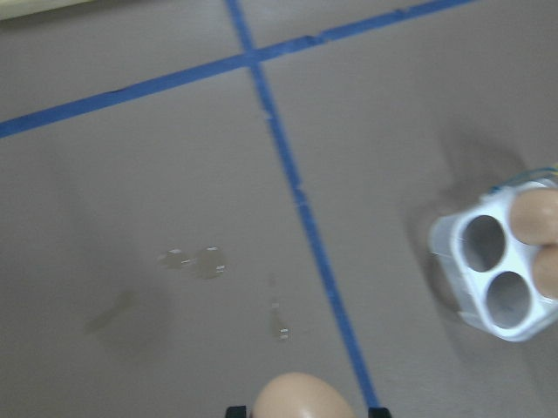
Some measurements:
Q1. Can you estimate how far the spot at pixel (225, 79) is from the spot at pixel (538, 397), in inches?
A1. 14.1 in

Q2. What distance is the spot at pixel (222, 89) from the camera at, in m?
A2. 0.296 m

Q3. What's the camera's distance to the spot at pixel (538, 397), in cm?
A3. 33.3 cm

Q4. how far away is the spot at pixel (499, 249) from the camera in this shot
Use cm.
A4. 31.3 cm

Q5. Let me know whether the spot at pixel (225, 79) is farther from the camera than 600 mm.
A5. no

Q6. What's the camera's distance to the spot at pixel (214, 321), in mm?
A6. 284 mm

